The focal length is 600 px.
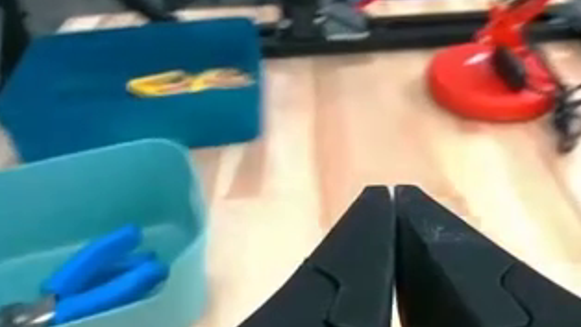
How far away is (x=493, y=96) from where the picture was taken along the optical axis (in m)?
0.606

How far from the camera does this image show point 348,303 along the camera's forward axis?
6.7 cm

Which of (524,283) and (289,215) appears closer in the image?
(524,283)

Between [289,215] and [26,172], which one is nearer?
[26,172]

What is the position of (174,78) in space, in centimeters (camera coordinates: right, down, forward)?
(-13.0, -9.8, 69.9)

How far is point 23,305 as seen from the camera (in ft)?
1.390

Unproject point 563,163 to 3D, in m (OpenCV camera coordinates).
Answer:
(0.255, 0.000, 0.545)

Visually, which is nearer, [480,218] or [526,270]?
[526,270]

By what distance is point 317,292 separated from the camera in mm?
69

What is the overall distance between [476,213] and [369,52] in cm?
33.0

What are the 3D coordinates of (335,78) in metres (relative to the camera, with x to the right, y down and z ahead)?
(0.055, -0.103, 0.718)

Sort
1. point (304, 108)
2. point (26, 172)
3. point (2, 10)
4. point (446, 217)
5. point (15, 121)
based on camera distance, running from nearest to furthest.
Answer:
point (446, 217)
point (26, 172)
point (15, 121)
point (304, 108)
point (2, 10)

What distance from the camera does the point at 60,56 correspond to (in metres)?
0.722

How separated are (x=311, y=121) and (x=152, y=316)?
30.2cm

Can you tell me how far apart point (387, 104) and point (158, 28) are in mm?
283

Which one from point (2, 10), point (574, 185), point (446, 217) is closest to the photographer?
point (446, 217)

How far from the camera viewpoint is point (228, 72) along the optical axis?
2.261ft

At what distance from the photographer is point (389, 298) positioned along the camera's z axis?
69mm

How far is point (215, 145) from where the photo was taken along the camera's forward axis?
0.615 metres

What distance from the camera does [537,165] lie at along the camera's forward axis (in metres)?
0.546

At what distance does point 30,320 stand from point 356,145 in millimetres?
322

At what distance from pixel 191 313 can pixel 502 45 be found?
16.78 inches

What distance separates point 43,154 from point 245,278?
0.259 metres
